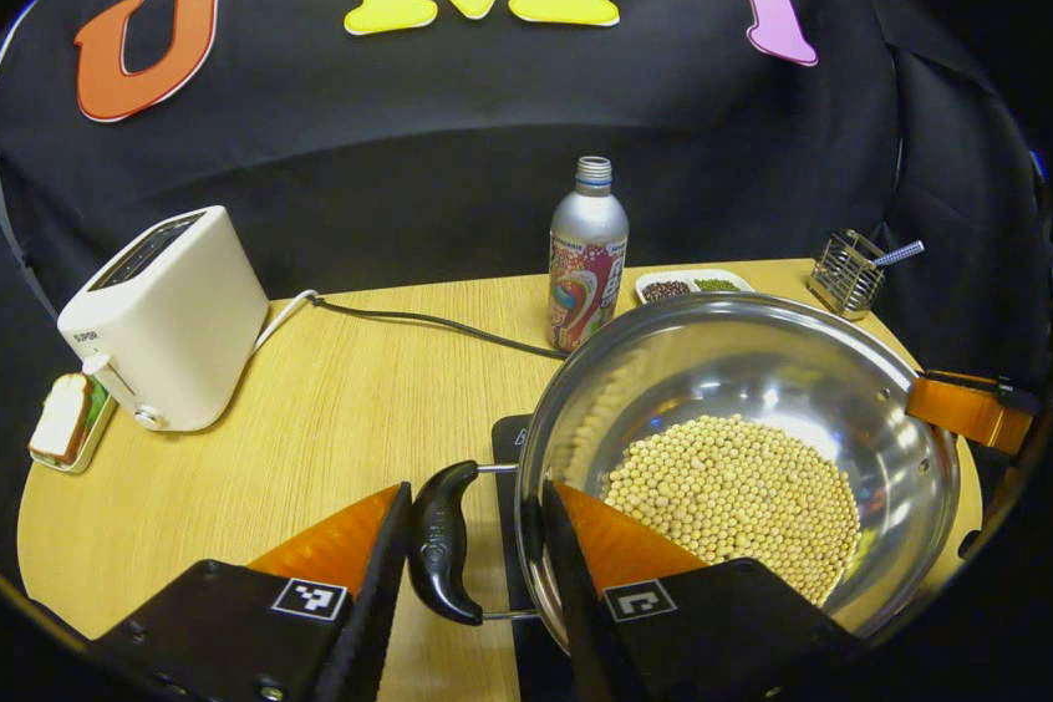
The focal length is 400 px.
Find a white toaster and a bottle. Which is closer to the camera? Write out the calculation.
White toaster: pixel (162, 321), depth ~ 23.2 cm
Bottle: pixel (588, 238), depth ~ 26.9 cm
Compare the depths: 23.2 < 26.9
Closer to the camera: white toaster
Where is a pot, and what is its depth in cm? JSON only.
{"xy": [754, 356], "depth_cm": 21.0}
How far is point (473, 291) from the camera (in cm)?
43.7
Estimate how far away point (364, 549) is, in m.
0.098
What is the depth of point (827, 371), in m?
0.187
